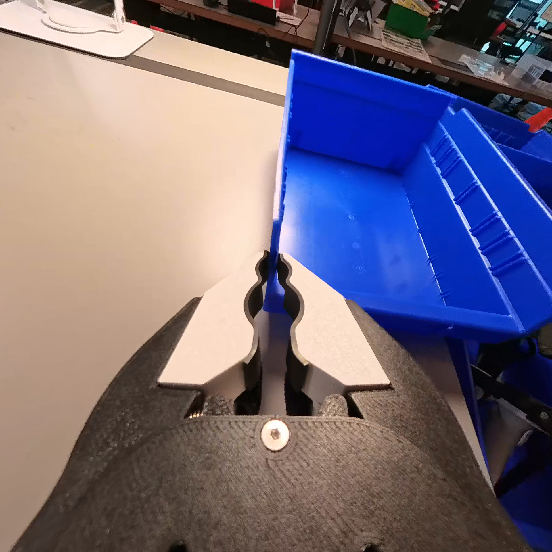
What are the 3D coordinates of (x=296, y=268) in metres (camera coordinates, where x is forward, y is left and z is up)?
(0.118, -0.010, 0.004)

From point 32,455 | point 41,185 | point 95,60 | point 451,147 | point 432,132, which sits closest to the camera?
point 32,455

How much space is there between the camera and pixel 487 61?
1.608 metres

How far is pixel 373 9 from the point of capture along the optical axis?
4.541 feet

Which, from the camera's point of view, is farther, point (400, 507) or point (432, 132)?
point (432, 132)

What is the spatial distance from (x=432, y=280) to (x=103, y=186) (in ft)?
1.190

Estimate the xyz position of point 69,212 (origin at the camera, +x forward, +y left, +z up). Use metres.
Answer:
(0.216, 0.193, 0.060)

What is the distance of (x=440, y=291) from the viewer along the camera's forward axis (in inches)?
9.57

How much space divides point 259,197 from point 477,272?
232mm

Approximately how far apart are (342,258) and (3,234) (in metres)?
0.303

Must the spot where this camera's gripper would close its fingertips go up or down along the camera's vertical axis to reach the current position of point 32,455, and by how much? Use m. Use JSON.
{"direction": "down", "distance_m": 0.114}

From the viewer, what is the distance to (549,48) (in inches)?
125.04

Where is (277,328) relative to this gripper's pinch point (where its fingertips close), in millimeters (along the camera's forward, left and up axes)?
(43, -3, -58)

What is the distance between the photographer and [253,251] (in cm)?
23.5

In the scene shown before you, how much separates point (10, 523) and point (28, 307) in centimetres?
12.3

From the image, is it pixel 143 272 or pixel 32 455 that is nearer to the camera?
pixel 32 455

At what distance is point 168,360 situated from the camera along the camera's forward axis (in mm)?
71

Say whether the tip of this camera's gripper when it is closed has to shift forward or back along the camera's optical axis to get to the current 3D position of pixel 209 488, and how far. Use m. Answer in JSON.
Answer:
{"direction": "back", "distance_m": 0.111}

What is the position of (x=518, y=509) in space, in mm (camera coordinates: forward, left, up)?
(242, -254, -245)

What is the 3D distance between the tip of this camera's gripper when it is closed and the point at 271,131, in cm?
29.7

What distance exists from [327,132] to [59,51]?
43.7 cm

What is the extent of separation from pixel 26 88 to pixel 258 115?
0.306 metres

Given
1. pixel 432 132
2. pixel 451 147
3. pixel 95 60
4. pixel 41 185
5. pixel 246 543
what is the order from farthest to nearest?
pixel 95 60 > pixel 432 132 > pixel 451 147 > pixel 41 185 > pixel 246 543

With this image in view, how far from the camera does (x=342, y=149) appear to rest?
13.33 inches

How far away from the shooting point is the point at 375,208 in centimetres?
30.1

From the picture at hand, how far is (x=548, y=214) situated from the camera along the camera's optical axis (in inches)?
6.87
